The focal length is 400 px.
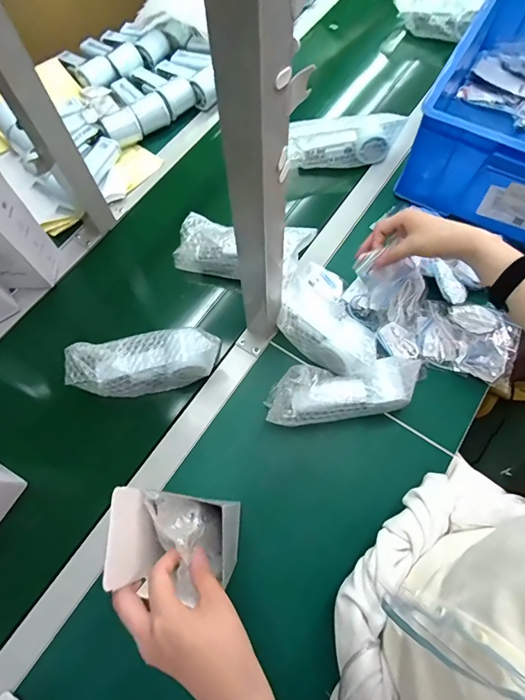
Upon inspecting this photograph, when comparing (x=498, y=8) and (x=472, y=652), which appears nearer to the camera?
(x=472, y=652)

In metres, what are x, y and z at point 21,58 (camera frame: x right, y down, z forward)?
(-0.262, -0.317, 0.436)

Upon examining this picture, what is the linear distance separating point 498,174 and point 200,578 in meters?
0.63

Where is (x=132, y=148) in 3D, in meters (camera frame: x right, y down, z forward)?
(-0.242, -0.376, 0.747)

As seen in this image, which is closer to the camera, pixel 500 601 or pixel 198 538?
pixel 500 601

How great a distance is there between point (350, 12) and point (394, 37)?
33.8 centimetres

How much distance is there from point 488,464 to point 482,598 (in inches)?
53.46

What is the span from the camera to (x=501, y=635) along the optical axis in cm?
21.1

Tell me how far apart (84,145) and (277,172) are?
0.54m

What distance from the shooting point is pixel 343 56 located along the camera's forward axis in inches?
48.65

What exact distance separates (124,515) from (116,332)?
0.60m

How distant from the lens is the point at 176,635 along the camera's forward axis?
0.902 feet

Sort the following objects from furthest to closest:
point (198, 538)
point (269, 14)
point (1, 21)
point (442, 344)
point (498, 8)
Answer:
point (498, 8) > point (442, 344) > point (1, 21) > point (198, 538) > point (269, 14)

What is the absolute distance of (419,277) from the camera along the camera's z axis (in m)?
0.59

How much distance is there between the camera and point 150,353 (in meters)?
0.55

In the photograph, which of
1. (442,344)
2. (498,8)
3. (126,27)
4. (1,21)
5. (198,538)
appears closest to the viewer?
(198,538)

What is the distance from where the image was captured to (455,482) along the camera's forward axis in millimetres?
492

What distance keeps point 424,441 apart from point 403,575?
8.29 inches

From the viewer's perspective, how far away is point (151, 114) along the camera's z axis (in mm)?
721

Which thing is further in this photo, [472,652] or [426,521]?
[426,521]

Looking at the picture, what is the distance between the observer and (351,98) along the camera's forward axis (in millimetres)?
1090

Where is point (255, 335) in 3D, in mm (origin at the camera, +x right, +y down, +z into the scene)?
(-11, -22, 602)

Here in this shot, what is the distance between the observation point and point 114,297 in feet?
2.68
